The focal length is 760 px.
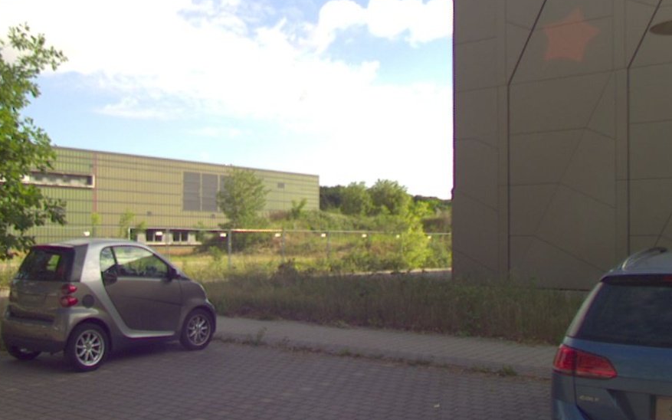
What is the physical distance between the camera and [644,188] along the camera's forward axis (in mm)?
17600

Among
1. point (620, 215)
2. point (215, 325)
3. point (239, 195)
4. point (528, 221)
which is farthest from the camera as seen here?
point (239, 195)

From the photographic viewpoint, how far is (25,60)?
1208 centimetres

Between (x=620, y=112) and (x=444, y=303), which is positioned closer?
(x=444, y=303)

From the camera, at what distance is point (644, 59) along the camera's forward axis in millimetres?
17702

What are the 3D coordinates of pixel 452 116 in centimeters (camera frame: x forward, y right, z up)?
(1999, 289, 228)

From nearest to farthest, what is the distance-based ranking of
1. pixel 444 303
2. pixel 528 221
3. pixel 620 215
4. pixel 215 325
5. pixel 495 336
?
pixel 215 325
pixel 495 336
pixel 444 303
pixel 620 215
pixel 528 221

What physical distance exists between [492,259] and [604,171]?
330 centimetres

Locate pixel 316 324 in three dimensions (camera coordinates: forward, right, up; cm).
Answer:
(1290, -35, -188)

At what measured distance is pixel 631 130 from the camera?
58.4ft

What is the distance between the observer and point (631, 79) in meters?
17.8

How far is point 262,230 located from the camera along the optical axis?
222 feet

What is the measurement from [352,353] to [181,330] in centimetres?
228

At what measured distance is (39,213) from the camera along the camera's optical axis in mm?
13144

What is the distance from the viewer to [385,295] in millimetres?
13291

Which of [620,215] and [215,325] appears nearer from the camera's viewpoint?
[215,325]

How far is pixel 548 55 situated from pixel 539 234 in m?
4.14

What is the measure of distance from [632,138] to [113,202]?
216 ft

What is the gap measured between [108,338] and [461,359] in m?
4.34

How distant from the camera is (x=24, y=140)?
1155 cm

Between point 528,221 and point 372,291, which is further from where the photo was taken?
point 528,221

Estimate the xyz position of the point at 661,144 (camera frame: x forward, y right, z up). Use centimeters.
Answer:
(1744, 694, 135)

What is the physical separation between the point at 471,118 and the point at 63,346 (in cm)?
1372
